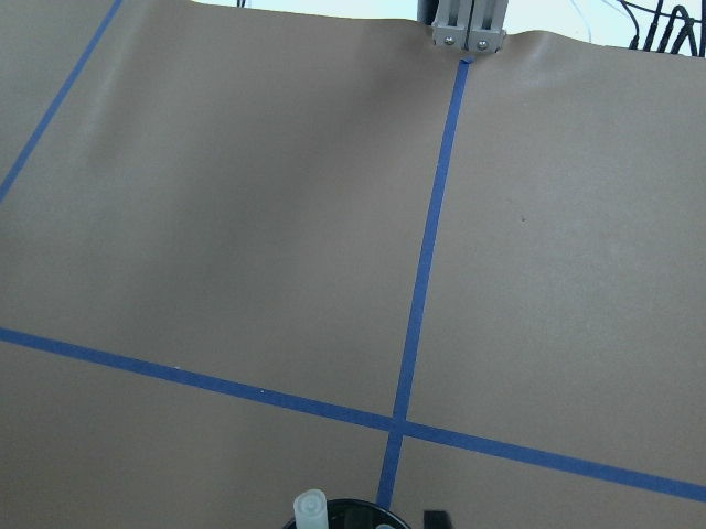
depth from camera for the surface at (x=158, y=492)
Answer: ~35.1cm
Give the depth of the surface at (x=578, y=201) relative to the camera.
Answer: ~42.9cm
Measured from the camera, is the surface at (x=218, y=32) farther than the surface at (x=420, y=323)?
Answer: yep
Please identify which of the surface at (x=317, y=152) and the surface at (x=70, y=55) is nearest the camera.
Answer: the surface at (x=317, y=152)
